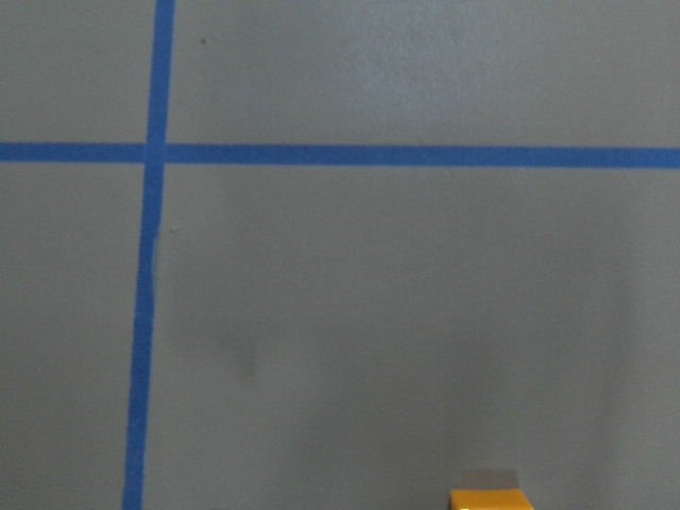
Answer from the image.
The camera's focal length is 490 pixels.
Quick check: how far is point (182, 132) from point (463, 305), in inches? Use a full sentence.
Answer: Measured in 3D, the distance from point (182, 132) to point (463, 305) is 6.2 inches.
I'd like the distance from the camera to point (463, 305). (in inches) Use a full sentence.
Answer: The depth of point (463, 305) is 9.0 inches.
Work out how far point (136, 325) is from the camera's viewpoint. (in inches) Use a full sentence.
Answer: From the viewpoint of this photo, point (136, 325) is 9.3 inches away.
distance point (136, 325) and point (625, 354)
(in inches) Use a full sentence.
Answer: The direct distance between point (136, 325) and point (625, 354) works out to 8.9 inches.
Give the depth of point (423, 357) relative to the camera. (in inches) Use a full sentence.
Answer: The distance between the lens and point (423, 357) is 8.9 inches.
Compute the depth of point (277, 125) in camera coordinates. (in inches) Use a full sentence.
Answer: Point (277, 125) sits 9.3 inches from the camera.
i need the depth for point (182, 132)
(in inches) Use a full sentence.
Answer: The range from the camera to point (182, 132) is 9.4 inches.
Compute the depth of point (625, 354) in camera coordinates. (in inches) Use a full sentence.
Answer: Along the camera's viewing axis, point (625, 354) is 8.7 inches out.
